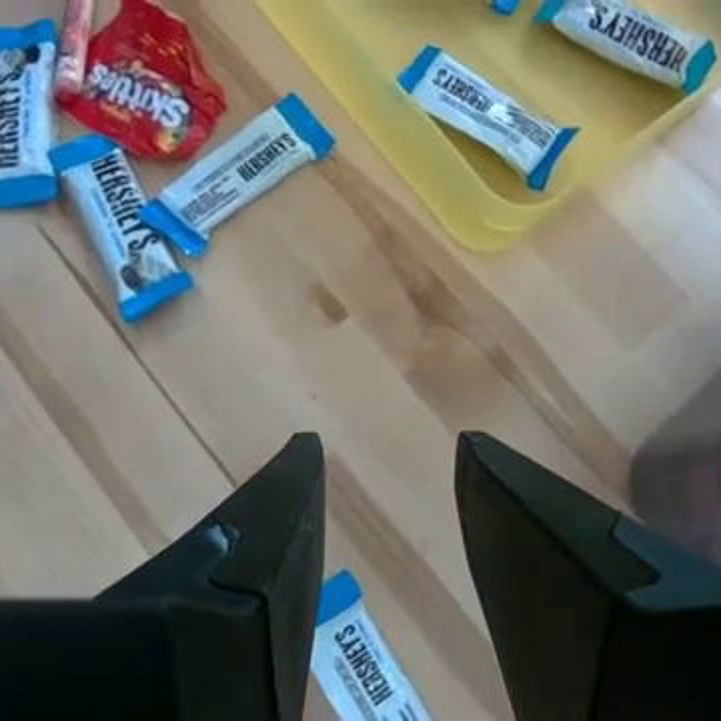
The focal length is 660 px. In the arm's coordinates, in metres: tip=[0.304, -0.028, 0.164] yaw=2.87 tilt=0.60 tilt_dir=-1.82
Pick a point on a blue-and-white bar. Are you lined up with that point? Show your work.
Blue-and-white bar: pixel (367, 667)
Going straight down, the gripper lands at: (375, 498)
Gap right in the picture ≈ -0.004 m
Gap up in the picture ≈ -0.064 m
Picture right, in the arm's axes = (cos(yaw), sin(yaw)) = (cos(2.87), sin(2.87)) = (-0.963, 0.268)
Picture up, in the arm's axes = (-sin(yaw), cos(yaw)) = (-0.268, -0.963)
Move = gap right × picture right + gap up × picture up = -0.004 × (-0.963, 0.268) + (-0.064) × (-0.268, -0.963) = (0.021, 0.061) m
Goal = tip + move = (0.304, -0.028) + (0.021, 0.061) = (0.325, 0.033) m
Distance to move = √(0.021² + 0.061²) = 0.065 m
Lined up (within 0.02 m)? 0.065 ≥ 0.02, so no
